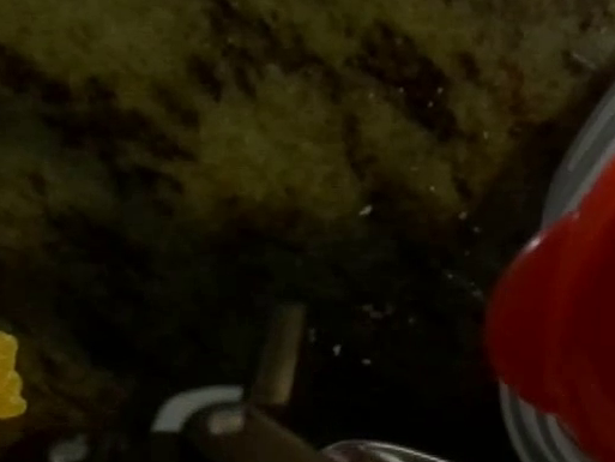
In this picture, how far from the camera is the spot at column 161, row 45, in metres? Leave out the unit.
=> 0.244
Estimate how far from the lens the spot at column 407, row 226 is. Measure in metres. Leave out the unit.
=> 0.270
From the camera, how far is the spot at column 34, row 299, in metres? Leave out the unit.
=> 0.277
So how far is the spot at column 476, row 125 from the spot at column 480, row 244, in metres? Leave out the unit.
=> 0.039
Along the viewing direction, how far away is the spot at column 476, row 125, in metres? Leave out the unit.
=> 0.256
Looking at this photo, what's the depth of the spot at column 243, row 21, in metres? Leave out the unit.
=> 0.242
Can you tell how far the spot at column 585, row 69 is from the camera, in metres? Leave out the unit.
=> 0.250
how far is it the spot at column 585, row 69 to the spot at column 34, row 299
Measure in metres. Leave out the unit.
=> 0.179
